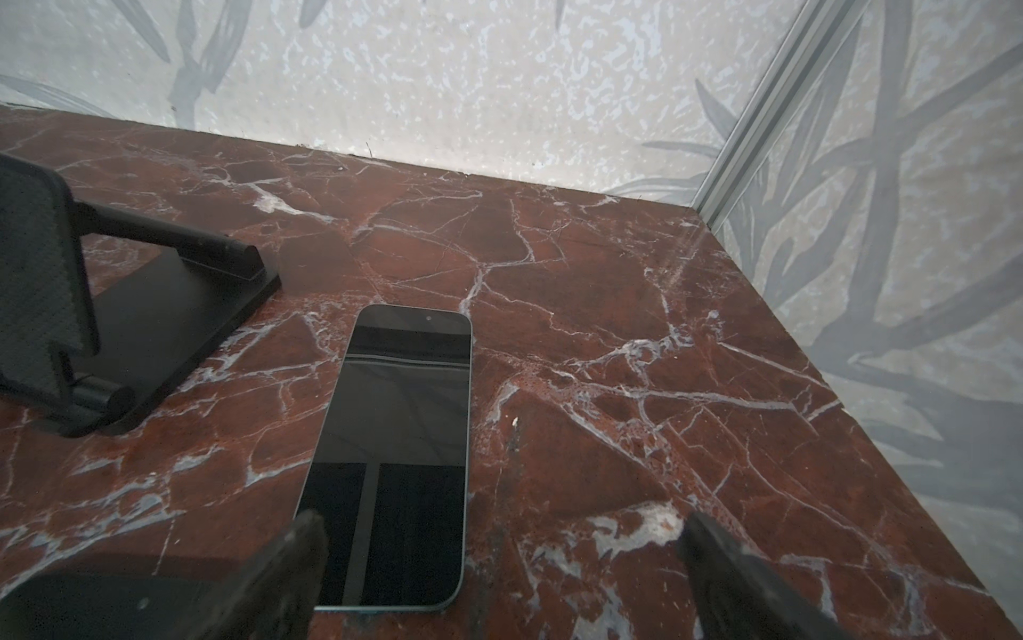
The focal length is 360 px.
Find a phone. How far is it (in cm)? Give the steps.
Pixel: (389, 470)
Opposite edges: (378, 610), (389, 305)
Apparent size = √((389 - 378)² + (610 - 305)²) = 305 px
Real size ≈ 14.6 cm
Distance from the camera = focal length · real size / apparent size = 360 · 14.6 / 305 = 17.2 cm
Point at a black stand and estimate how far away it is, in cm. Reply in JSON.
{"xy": [168, 312], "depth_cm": 20.0}
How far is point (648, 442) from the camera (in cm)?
21.0
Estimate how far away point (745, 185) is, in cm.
42.5
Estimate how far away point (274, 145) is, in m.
0.354
